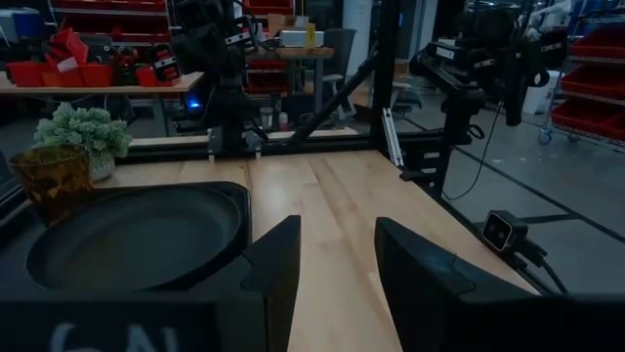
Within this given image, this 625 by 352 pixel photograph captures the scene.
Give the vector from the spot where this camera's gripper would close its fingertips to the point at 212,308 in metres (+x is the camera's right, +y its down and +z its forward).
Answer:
(-0.021, -0.005, -0.075)

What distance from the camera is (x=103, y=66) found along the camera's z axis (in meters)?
1.835

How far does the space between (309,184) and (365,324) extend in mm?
325

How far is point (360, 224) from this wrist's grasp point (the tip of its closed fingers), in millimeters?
394

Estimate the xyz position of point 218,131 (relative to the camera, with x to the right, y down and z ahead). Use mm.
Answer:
(-235, -115, 767)

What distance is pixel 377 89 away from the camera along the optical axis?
73.3 centimetres

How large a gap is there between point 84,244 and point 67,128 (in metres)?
0.250

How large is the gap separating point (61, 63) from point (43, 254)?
2.021 meters

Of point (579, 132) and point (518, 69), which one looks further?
point (579, 132)

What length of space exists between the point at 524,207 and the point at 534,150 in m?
1.197

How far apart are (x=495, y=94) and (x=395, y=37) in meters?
0.259

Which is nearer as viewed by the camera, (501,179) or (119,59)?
(119,59)

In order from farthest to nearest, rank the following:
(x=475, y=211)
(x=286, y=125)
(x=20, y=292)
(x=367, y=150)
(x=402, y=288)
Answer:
(x=286, y=125)
(x=475, y=211)
(x=367, y=150)
(x=20, y=292)
(x=402, y=288)

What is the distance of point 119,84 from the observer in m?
1.934

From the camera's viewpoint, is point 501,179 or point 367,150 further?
point 501,179

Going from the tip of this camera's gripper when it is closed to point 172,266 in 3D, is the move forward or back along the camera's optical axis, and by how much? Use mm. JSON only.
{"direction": "forward", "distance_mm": 284}

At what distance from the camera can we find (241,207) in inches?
19.48

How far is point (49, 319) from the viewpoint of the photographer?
3.4cm

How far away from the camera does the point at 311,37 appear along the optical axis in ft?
6.854

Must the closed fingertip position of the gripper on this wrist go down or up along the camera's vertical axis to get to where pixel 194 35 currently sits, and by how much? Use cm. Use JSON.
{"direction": "up", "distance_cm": 24.7}

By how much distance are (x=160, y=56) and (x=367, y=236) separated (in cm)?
46.1

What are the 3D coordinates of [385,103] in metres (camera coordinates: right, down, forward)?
(0.165, -0.179, 0.746)

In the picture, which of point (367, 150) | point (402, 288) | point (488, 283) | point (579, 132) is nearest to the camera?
point (488, 283)

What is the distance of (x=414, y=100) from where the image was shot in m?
2.853

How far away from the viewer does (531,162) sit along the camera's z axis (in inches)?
100.62

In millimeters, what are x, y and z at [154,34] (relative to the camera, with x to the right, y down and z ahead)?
(-1673, -1502, 3269)

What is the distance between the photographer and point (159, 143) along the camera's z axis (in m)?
0.760
